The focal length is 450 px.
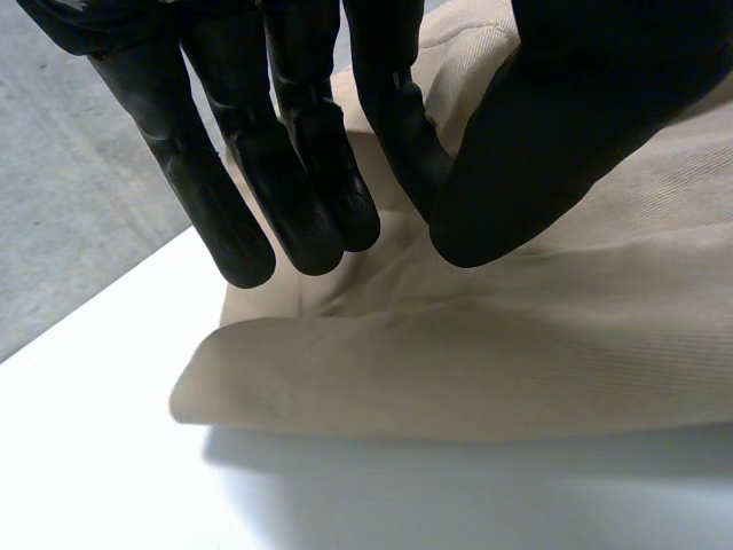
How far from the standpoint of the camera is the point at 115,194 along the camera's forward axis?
477 mm

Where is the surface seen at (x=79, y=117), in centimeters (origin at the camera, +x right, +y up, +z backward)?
(-29.3, 16.4, -45.2)

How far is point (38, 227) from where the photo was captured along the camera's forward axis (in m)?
0.44

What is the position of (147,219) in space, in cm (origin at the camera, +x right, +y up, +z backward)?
(-24.6, 6.6, -49.8)

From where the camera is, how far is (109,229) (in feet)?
1.56

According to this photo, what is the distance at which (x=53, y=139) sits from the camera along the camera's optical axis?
440 mm

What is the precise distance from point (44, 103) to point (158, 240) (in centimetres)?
16.6

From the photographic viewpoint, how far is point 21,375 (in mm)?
366

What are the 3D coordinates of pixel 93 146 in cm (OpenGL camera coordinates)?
(-28.4, 13.7, -46.1)

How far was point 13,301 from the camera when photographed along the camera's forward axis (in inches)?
16.87

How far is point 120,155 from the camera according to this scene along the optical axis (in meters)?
0.48

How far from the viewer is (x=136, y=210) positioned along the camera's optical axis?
491 millimetres

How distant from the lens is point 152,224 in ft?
1.65
